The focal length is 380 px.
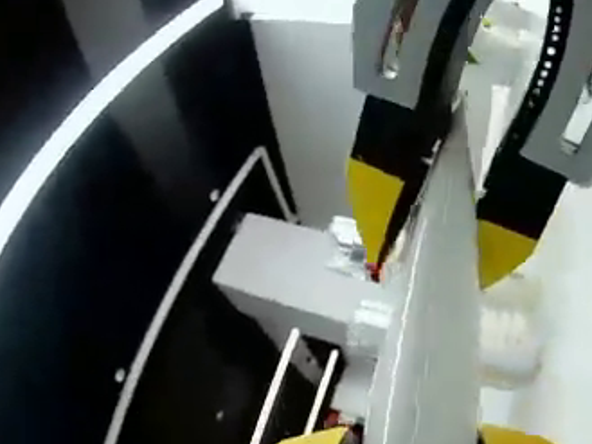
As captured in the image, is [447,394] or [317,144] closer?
[447,394]

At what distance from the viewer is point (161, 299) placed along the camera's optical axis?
280.4 centimetres

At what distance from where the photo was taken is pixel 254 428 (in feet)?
13.945

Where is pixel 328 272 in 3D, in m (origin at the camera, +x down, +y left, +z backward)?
(0.393, -0.251, -2.970)

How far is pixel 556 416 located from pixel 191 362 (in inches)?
134.12

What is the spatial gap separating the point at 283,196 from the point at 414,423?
161.39 inches

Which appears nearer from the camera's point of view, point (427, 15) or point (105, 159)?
point (427, 15)

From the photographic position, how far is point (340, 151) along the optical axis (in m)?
3.344

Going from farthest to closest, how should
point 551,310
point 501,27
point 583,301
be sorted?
point 501,27, point 551,310, point 583,301

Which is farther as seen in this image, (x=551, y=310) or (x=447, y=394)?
(x=551, y=310)

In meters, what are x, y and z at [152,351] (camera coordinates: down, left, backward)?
(0.940, 1.161, -2.701)

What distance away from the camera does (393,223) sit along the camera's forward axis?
0.141 metres

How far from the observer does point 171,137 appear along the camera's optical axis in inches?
102.58

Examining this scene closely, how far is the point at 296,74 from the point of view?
9.318 feet

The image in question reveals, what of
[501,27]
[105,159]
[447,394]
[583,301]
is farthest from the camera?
[105,159]

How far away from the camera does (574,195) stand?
0.215 meters

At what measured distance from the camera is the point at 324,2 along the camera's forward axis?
7.326 feet

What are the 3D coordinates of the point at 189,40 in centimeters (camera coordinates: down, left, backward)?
(-127.3, 82.5, -245.0)

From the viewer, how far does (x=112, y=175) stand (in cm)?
223.1

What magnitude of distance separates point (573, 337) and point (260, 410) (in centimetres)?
481.0

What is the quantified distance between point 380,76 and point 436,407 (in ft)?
0.325

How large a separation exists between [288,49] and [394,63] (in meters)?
2.836
